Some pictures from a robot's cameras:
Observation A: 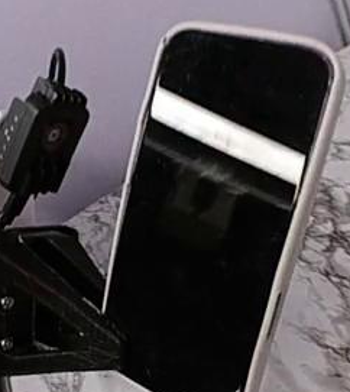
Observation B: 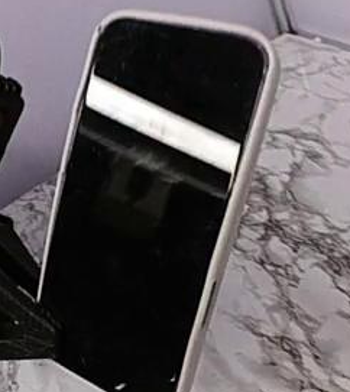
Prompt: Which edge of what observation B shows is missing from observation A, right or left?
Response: Right

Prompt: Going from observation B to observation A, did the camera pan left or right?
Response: Left

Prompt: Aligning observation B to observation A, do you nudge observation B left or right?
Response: Right

